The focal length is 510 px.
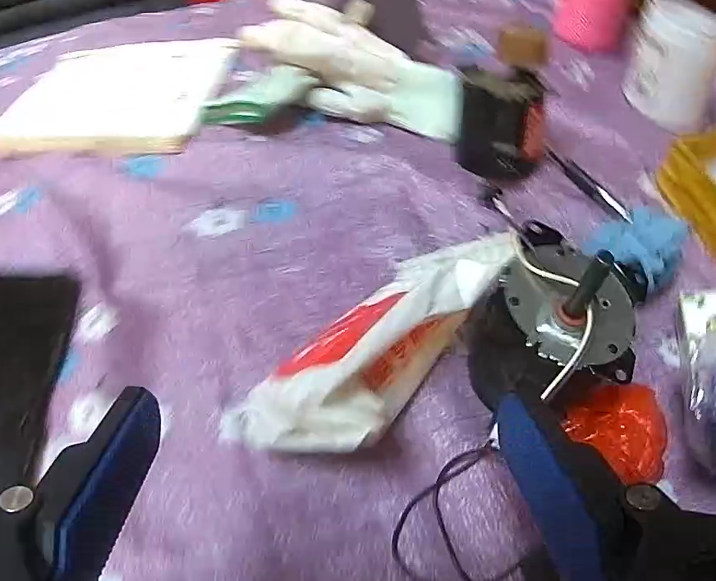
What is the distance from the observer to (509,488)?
18.1 centimetres

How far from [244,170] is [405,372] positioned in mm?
173

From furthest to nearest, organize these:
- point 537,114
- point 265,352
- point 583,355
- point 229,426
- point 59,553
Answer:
point 537,114
point 265,352
point 229,426
point 583,355
point 59,553

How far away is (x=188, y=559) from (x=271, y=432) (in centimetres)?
5.8

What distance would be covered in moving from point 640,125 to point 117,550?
469mm

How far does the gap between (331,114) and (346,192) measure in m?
0.09

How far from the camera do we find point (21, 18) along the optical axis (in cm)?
97.9

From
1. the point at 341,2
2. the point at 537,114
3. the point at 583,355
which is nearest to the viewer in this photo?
the point at 583,355

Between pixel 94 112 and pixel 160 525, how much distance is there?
1.030ft

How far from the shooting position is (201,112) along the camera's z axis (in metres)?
0.34

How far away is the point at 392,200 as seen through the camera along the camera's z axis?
0.919 ft

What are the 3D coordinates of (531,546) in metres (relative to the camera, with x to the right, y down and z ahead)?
(0.066, 0.098, 0.166)

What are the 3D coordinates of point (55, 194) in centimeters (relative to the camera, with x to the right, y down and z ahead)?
(-19.3, -5.9, 27.6)

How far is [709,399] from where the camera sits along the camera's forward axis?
16.0 cm

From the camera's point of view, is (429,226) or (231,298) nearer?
(231,298)

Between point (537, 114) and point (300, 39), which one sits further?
point (300, 39)

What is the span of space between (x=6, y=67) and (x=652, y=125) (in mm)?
661

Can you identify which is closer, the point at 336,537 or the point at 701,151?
the point at 336,537

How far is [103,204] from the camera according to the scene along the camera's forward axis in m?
0.27

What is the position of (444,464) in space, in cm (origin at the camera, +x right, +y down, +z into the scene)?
(3.4, 6.9, 18.8)

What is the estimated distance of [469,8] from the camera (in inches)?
20.63

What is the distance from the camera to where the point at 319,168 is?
0.30 meters

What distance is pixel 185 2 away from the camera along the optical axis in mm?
1097
